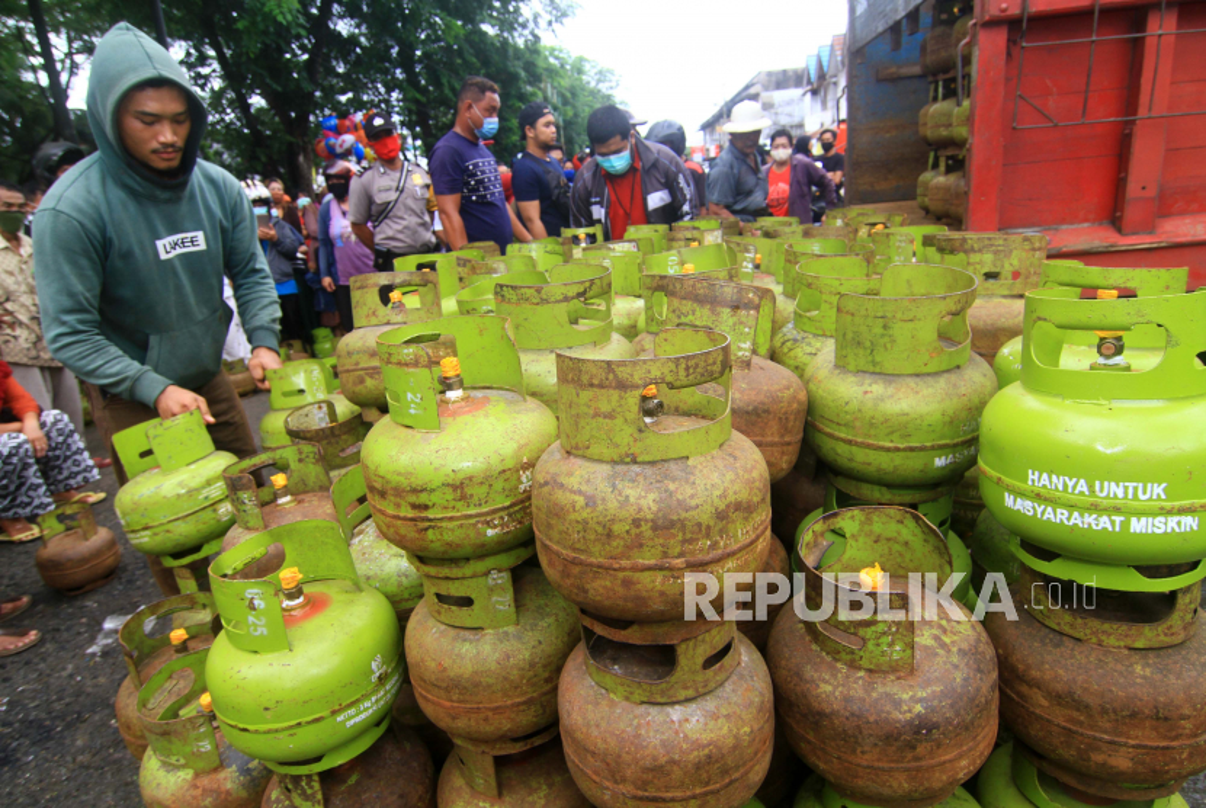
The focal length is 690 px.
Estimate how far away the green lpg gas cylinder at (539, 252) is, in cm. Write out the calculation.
Opposite edges: (505, 254), (561, 246)
Actual size ≈ 35.5 cm
Size in the image = √((561 − 505)² + (254 − 246)²) = 57 px
Depth = focal length × actual size / size in the image = 690 × 35.5 / 57 = 429.7 cm
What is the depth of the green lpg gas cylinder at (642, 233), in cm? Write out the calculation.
Opposite edges: (624, 238), (666, 239)
Actual size ≈ 29.8 cm
Size in the image = √((666 − 624)² + (239 − 238)²) = 42 px
Depth = focal length × actual size / size in the image = 690 × 29.8 / 42 = 489.6 cm
